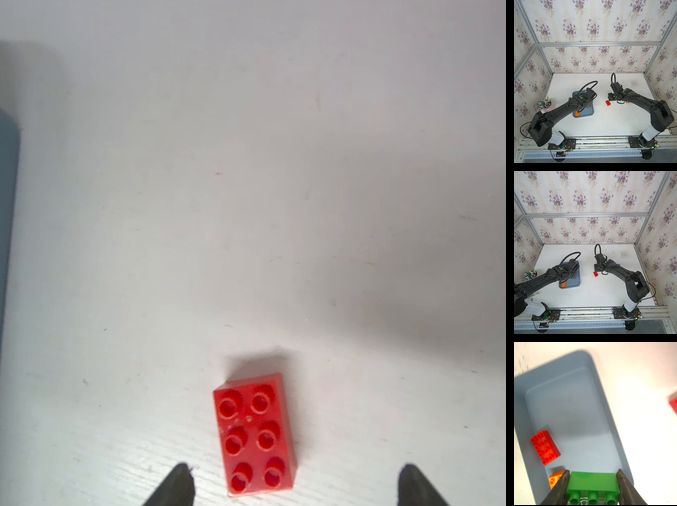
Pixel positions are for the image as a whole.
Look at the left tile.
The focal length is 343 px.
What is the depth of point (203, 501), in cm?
18.3
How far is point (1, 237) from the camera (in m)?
0.20
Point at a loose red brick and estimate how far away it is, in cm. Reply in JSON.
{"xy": [256, 434], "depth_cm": 16.3}
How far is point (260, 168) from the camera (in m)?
0.19
